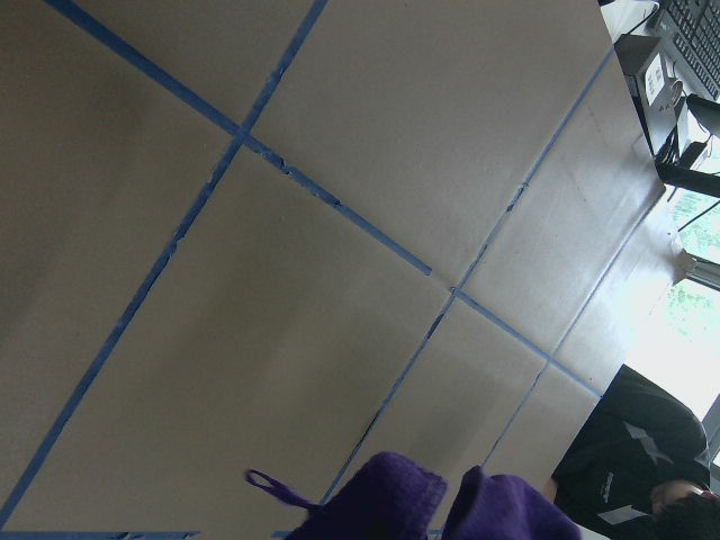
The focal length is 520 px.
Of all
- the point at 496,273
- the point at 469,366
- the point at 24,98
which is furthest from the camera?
the point at 469,366

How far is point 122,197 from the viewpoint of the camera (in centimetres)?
39.2

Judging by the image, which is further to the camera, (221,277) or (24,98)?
(221,277)

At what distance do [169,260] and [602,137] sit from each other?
66.9 centimetres

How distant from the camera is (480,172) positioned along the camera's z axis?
64.9 cm

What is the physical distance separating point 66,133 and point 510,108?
0.483m

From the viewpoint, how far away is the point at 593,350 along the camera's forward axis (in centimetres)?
114.4

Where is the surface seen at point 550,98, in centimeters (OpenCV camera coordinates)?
(24.5, -22.6, 67.5)

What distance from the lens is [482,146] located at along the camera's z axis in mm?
630

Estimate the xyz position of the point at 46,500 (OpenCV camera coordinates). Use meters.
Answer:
(-0.274, 0.199, 0.455)

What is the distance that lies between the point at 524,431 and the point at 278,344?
0.726 meters

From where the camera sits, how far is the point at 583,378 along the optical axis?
3.845 ft

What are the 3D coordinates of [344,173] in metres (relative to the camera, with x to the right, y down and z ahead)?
(-0.016, -0.098, 0.516)

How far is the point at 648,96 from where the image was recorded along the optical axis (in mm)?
907

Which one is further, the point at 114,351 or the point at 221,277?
the point at 221,277

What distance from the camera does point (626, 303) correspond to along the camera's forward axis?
1149mm

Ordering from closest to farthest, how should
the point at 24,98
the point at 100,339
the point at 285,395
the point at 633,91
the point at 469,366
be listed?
the point at 24,98 < the point at 100,339 < the point at 285,395 < the point at 469,366 < the point at 633,91

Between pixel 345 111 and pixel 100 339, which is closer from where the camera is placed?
pixel 100 339

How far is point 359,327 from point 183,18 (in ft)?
1.229

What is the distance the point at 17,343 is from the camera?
15.21 inches

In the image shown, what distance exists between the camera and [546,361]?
3.299 feet

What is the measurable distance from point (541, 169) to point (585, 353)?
55.4 cm

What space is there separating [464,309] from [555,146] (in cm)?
26.0
